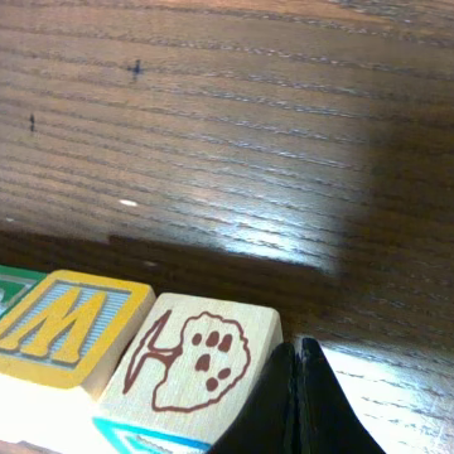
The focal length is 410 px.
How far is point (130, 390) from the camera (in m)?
0.09
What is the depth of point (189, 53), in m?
0.10
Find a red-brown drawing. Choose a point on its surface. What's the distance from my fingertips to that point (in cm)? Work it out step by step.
Where the fingertips would meet: at (284, 375), depth ≈ 9.5 cm
Red-brown drawing: at (208, 355), depth ≈ 8.9 cm
Ahead = object depth - fingertip depth = 8.9 - 9.5 = -0.6 cm
Right of the fingertips ≈ -1.6 cm
Down from the fingertips ≈ -0.7 cm
Distance = √(ahead² + right² + down²) = √((-0.6)² + (-1.6)² + (-0.7)²) = 1.8 cm
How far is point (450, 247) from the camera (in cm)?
9.1
